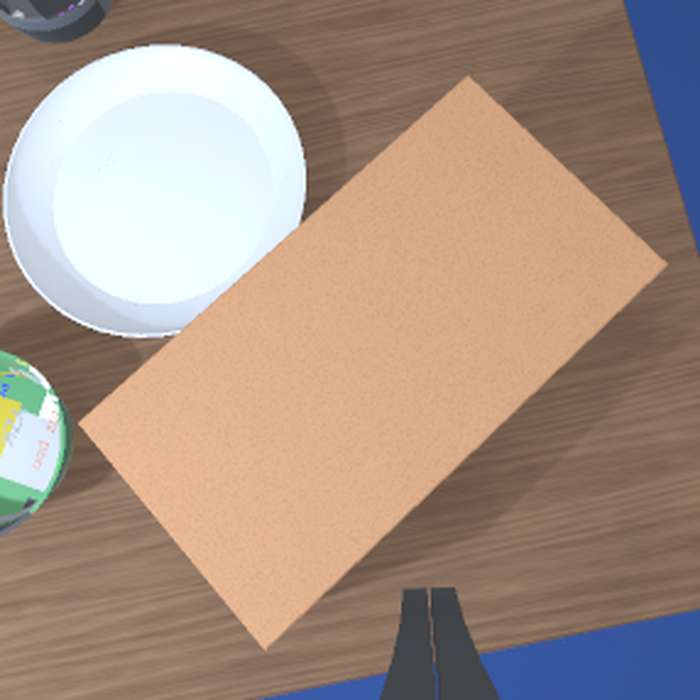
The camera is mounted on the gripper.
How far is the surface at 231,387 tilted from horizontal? Approximately 0 deg
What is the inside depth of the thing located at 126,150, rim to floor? Approximately 1.4 centimetres
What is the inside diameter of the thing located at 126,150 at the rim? Approximately 16.6 centimetres
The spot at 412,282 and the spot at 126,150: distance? Approximately 20.2 centimetres
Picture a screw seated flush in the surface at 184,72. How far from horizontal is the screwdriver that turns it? Approximately 57 deg
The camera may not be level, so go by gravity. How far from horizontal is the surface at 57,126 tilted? Approximately 34 deg
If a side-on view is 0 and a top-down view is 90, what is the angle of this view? Approximately 81 deg
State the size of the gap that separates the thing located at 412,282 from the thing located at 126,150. Approximately 0.6 centimetres
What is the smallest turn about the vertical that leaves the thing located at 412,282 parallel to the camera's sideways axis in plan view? Approximately 42 deg
